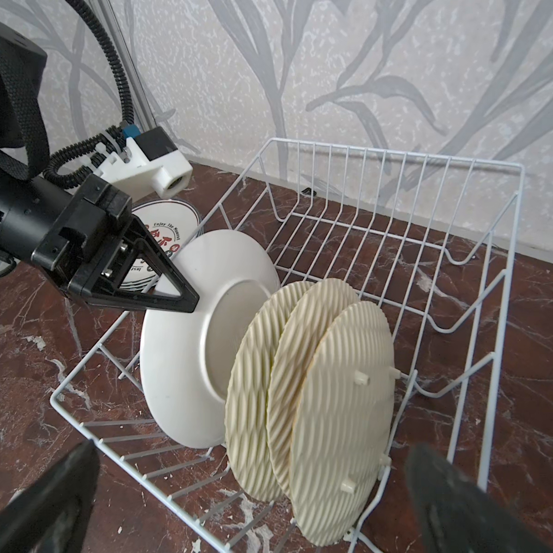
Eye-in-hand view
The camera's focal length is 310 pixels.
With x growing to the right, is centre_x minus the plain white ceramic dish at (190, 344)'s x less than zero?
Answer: No.
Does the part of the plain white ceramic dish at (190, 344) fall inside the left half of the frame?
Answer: Yes.
